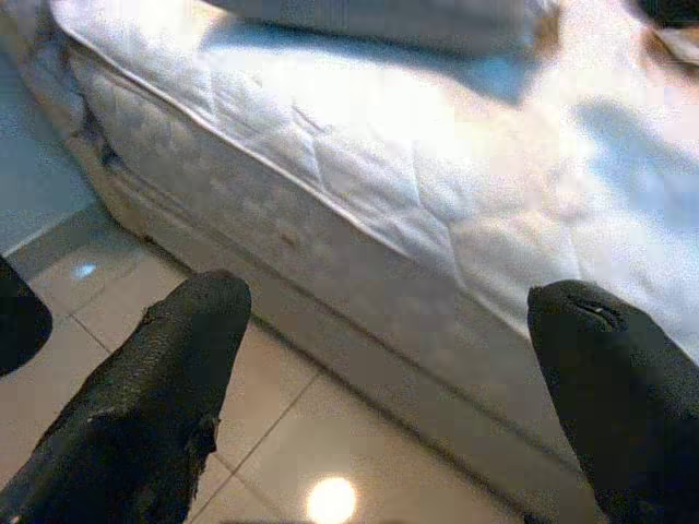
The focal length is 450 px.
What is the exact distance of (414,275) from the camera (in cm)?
50.6

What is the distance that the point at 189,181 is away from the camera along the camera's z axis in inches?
28.57

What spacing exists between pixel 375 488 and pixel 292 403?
22.4cm

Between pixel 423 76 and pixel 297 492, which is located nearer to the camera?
pixel 423 76

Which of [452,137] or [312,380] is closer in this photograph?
[452,137]

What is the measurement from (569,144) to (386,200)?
18.7 cm

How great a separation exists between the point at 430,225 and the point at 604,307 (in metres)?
0.379

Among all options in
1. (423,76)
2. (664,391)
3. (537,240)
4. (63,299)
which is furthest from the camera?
(63,299)

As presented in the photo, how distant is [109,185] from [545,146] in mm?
923

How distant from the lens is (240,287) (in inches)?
3.82

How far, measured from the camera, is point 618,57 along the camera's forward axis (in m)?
0.532

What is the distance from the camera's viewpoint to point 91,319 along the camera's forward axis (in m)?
0.999

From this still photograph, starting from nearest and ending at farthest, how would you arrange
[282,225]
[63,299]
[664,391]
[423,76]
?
[664,391], [423,76], [282,225], [63,299]

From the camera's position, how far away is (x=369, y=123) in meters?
0.485

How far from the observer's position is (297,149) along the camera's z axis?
0.520 meters

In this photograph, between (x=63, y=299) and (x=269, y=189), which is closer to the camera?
(x=269, y=189)

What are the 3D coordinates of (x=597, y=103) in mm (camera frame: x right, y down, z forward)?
(257, -173, 467)

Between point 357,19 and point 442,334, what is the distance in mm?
387

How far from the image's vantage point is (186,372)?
70mm

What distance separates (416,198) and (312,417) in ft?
1.877

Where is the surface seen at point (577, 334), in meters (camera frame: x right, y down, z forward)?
(0.041, 0.013, 0.081)

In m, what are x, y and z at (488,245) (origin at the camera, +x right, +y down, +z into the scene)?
(0.128, -0.020, 0.427)

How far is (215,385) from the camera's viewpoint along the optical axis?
0.267 feet
